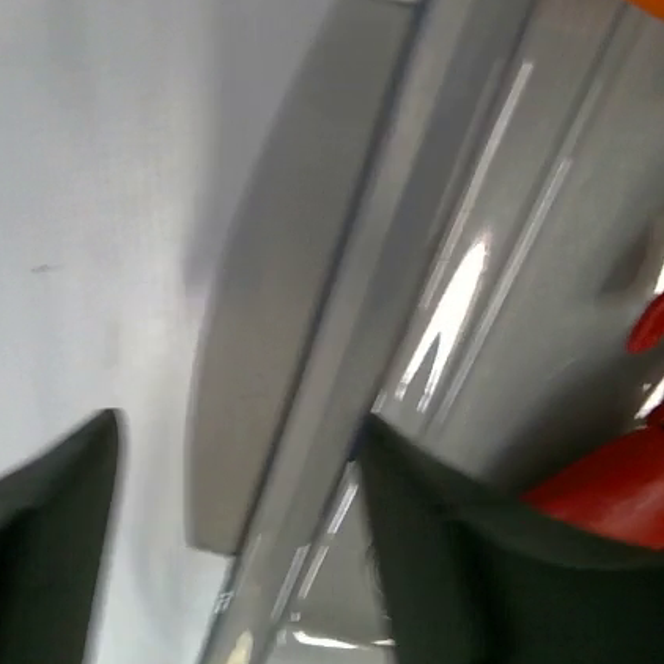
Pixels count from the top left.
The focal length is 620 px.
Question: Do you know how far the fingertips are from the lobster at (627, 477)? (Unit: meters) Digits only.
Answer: 0.114

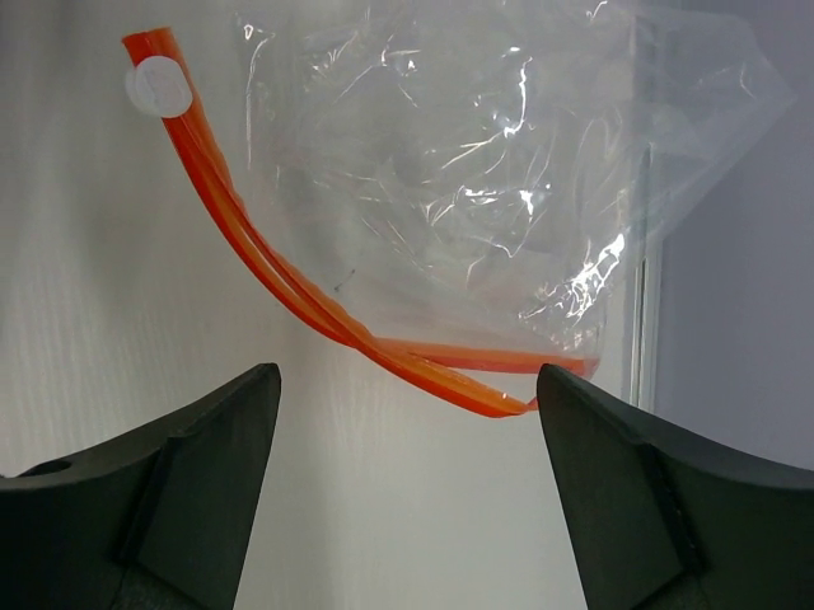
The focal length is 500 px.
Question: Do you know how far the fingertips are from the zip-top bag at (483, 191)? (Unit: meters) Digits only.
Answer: 0.140

